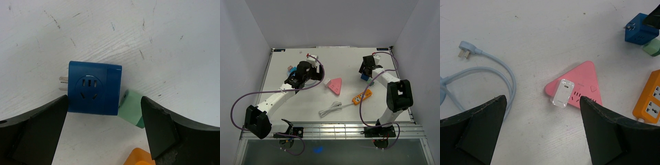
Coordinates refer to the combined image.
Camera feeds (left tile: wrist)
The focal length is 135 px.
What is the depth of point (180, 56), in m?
0.202
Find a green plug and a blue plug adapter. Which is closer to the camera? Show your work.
Green plug: pixel (132, 111), depth: about 18.8 cm
Blue plug adapter: pixel (93, 87), depth: about 14.9 cm
Depths: 14.9 < 18.8
Closer to the camera: blue plug adapter
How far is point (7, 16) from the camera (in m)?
0.193
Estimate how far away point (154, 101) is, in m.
0.126
